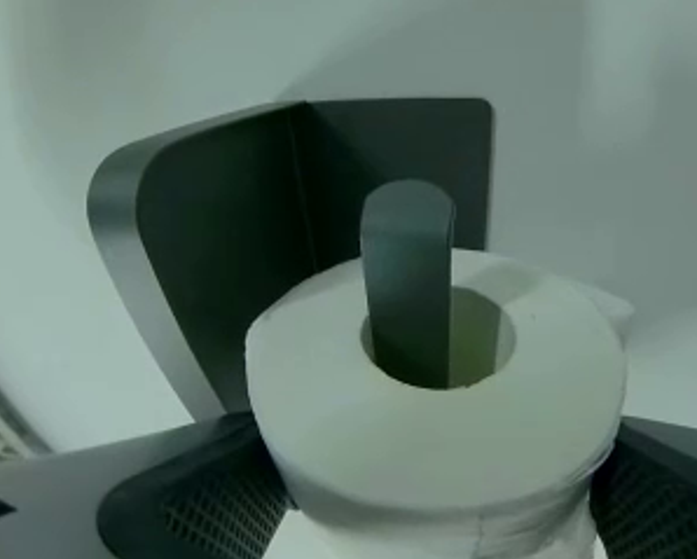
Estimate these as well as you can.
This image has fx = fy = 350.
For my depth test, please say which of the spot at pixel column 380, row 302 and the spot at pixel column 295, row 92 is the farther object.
spot at pixel column 295, row 92
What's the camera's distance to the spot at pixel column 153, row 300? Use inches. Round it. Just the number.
4
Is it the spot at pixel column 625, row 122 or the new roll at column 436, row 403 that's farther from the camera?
spot at pixel column 625, row 122
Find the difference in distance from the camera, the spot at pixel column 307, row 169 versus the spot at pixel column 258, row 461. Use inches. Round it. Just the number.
3
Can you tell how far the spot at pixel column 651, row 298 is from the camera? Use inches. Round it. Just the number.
5
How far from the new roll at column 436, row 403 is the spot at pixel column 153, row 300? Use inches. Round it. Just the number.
3
